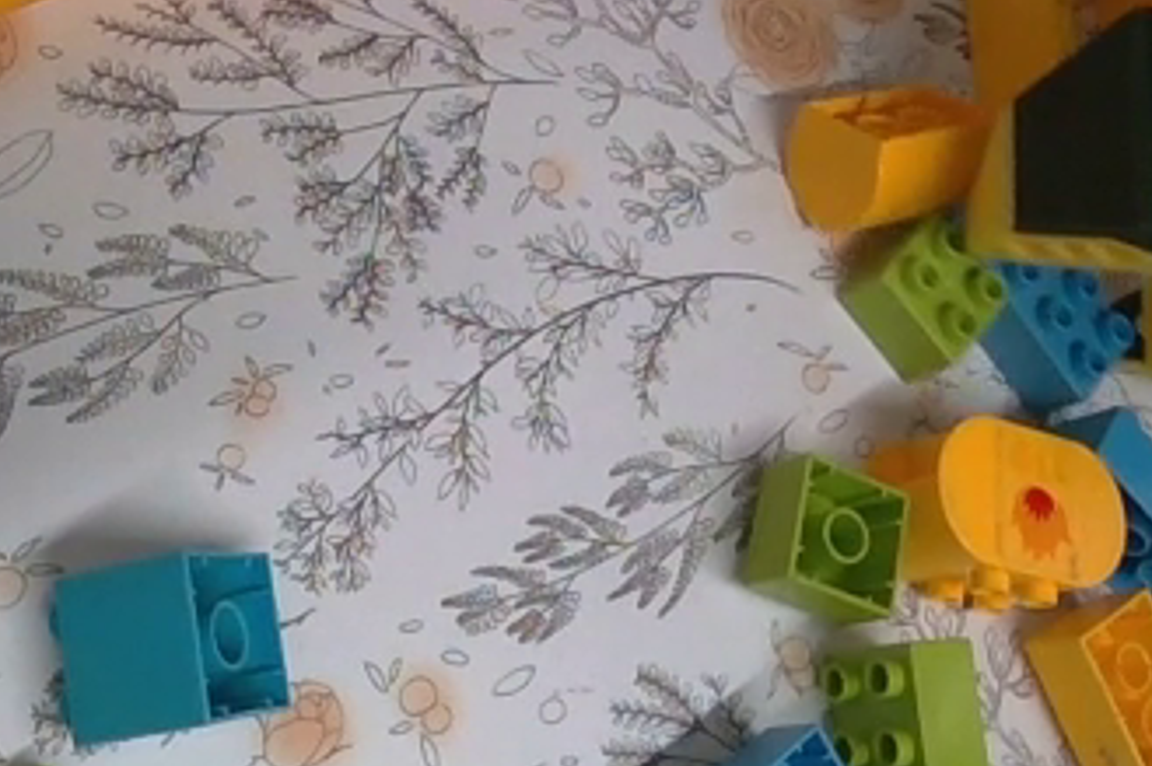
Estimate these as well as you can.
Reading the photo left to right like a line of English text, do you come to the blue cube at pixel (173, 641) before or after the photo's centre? Before.
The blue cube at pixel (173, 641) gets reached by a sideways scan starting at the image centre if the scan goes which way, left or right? Left.
